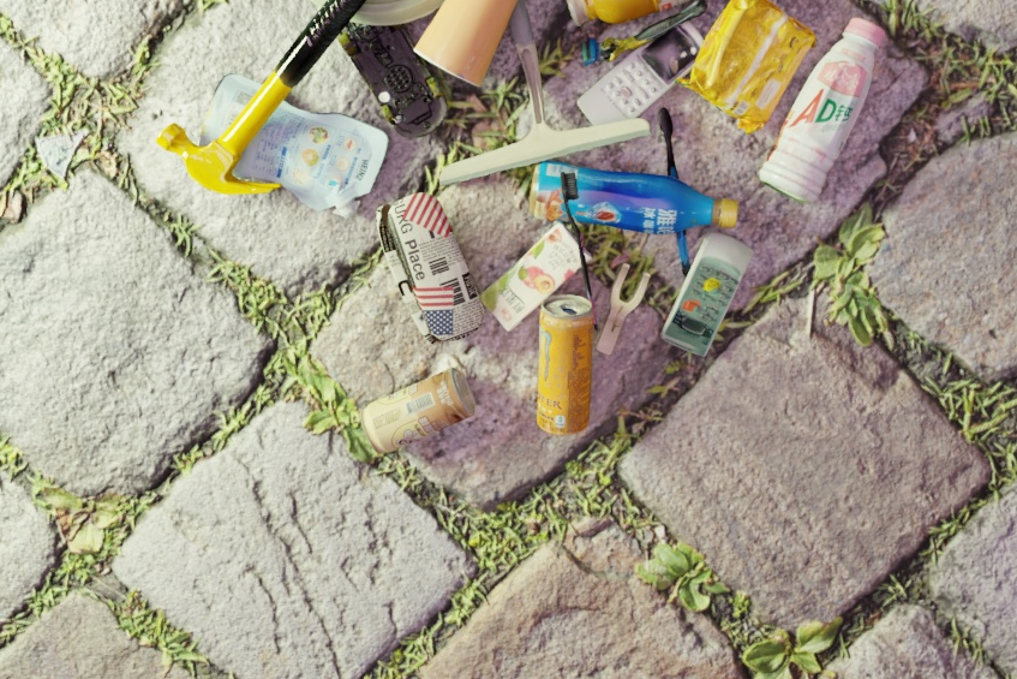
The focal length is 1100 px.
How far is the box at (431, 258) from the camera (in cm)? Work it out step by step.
Edge pixels: (400, 197), (459, 338)
Real span across the view ~ 16.4 cm
Span in pixels = sqrt((459 - 400)**2 + (338 - 197)**2) = 153 px
Distance from the camera = focal length * real span / span in pixels = 1100 * 16.4 / 153 = 117.9 cm
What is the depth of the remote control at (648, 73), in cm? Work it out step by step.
Edge pixels: (590, 123), (697, 29)
Real span across the view ~ 15.4 cm
Span in pixels = sqrt((697 - 590)**2 + (123 - 29)**2) = 142 px
Distance from the camera = focal length * real span / span in pixels = 1100 * 15.4 / 142 = 119.3 cm
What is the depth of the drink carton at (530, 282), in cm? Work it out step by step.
Edge pixels: (493, 316), (574, 237)
Real span across the view ~ 12.3 cm
Span in pixels = sqrt((574 - 493)**2 + (316 - 237)**2) = 113 px
Distance from the camera = focal length * real span / span in pixels = 1100 * 12.3 / 113 = 119.7 cm
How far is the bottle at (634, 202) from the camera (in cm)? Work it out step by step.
Edge pixels: (530, 190), (738, 216)
Real span across the view ~ 22.3 cm
Span in pixels = sqrt((738 - 530)**2 + (216 - 190)**2) = 210 px
Distance from the camera = focal length * real span / span in pixels = 1100 * 22.3 / 210 = 116.8 cm
